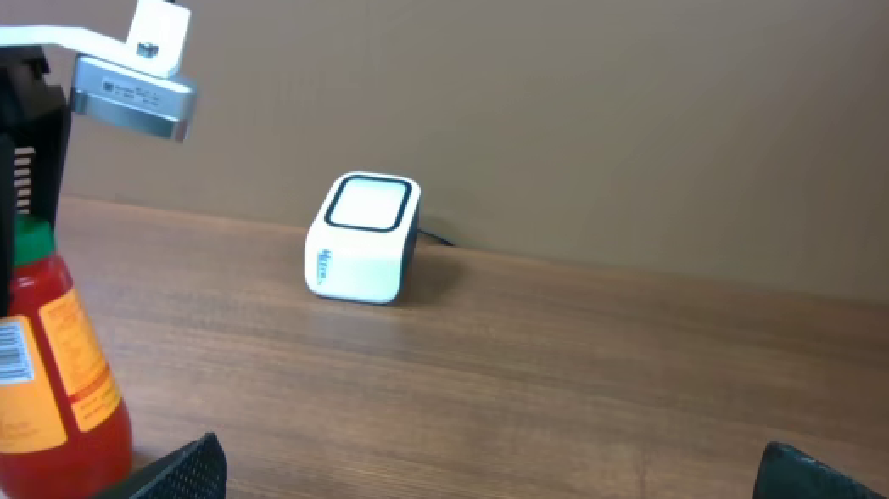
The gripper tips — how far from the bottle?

267mm

